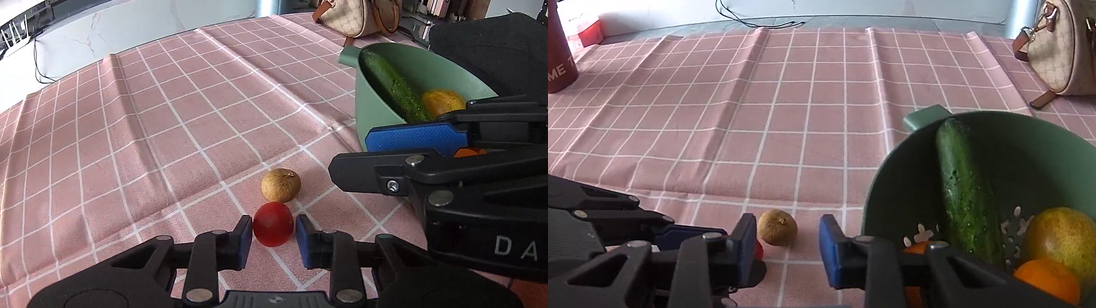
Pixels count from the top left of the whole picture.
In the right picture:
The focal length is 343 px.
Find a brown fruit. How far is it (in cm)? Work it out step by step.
Location: (777, 227)
Edges: (777, 209), (777, 246)
Span in pixels = 246 - 209 = 37 px
True span ≈ 2.5 cm
Distance = focal length × true span / span in pixels = 343 × 2.5 / 37 = 23.2 cm
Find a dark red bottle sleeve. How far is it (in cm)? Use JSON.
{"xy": [551, 44], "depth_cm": 41.5}
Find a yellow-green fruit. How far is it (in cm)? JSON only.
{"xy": [1066, 243], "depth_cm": 14.1}
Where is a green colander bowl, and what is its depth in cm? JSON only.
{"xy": [890, 181], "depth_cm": 17.6}
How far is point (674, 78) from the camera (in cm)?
43.2
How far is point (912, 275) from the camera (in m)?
0.08
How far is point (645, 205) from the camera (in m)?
0.27
